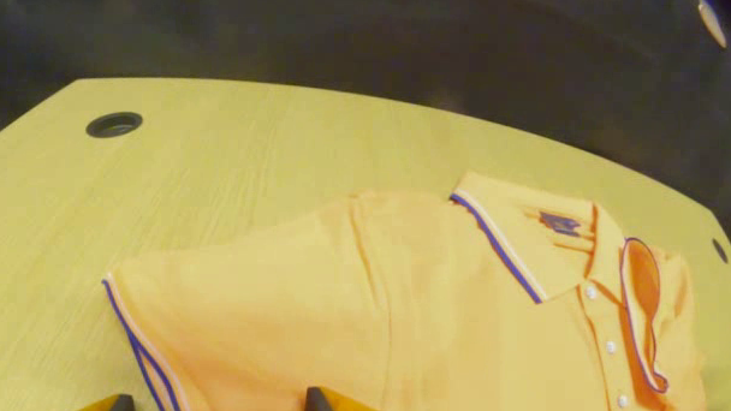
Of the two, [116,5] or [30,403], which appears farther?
[116,5]

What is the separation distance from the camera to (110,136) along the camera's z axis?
279mm

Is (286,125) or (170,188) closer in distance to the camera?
(170,188)

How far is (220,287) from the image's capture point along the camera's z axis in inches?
6.86

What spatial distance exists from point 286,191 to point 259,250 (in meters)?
0.067

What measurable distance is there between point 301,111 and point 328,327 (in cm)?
28.4

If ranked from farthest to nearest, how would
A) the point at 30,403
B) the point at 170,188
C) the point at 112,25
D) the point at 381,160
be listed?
the point at 112,25
the point at 381,160
the point at 170,188
the point at 30,403

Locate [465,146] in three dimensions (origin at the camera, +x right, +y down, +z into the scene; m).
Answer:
(0.112, -0.072, 0.406)

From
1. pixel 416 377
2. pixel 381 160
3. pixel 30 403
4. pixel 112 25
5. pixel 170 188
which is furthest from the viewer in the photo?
pixel 112 25

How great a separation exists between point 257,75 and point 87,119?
22.7 centimetres

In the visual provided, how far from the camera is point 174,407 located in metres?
0.116

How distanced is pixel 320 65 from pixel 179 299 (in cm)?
39.1

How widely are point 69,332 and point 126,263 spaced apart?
0.177 feet

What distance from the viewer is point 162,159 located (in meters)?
0.262

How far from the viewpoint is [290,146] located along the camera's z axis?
1.040ft

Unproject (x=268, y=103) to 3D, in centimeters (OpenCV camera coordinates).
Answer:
(-9.7, -12.5, 39.2)

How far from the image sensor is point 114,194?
8.50 inches

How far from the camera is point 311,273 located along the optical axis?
7.81 inches

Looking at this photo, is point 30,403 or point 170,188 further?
point 170,188

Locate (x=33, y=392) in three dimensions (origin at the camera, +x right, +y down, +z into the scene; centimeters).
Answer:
(-12.9, 8.9, 9.5)

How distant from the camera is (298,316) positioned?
0.172 meters

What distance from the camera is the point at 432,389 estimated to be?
0.155 meters

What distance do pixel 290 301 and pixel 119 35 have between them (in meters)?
0.477
